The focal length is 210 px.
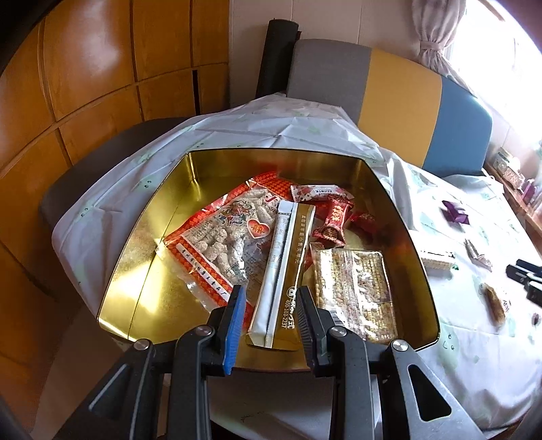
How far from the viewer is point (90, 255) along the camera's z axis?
0.697ft

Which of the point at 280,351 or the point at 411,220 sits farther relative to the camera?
the point at 411,220

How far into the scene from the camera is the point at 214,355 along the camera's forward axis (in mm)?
67

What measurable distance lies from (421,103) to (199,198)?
3.382 ft

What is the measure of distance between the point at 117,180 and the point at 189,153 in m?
0.187

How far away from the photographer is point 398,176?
0.332 m

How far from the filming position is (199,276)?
19.1 centimetres

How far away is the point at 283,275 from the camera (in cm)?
18.9

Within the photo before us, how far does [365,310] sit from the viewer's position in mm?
155

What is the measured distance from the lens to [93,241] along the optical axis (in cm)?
22.7

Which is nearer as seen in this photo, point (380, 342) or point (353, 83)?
point (380, 342)

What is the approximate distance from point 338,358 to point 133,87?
0.997m

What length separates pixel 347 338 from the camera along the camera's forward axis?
0.070 meters

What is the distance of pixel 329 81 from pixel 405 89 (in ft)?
1.220

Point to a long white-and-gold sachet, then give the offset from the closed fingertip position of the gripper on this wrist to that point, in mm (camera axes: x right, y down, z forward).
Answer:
[285, 267], offset (15, -5, 63)

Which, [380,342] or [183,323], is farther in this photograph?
[183,323]

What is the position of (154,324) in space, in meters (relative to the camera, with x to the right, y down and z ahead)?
(-0.110, 0.084, 0.165)

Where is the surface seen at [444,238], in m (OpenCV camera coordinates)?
(0.286, 0.003, 0.252)

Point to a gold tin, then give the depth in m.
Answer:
[152, 264], 0.209 m
